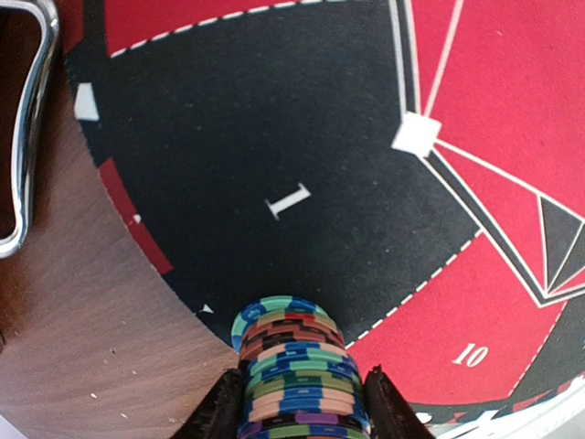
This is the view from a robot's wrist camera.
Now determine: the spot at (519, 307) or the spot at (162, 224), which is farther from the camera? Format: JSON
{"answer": "spot at (519, 307)"}
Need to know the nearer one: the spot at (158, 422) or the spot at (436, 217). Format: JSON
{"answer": "spot at (436, 217)"}
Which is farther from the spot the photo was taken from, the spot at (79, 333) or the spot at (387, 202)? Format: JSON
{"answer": "spot at (79, 333)"}
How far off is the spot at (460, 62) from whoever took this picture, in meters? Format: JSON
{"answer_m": 0.079}
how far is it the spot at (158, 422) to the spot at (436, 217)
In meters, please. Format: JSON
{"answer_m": 0.182}
